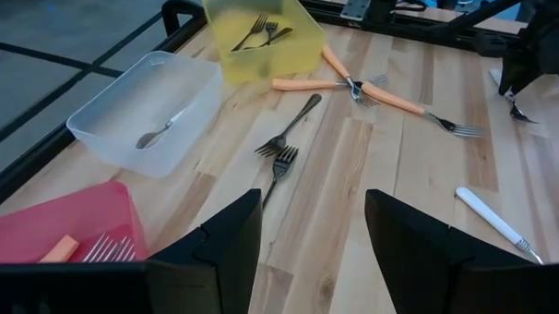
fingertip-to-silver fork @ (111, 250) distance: 30.2 cm.
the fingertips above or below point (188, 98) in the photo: Below.
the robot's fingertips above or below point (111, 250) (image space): Above.
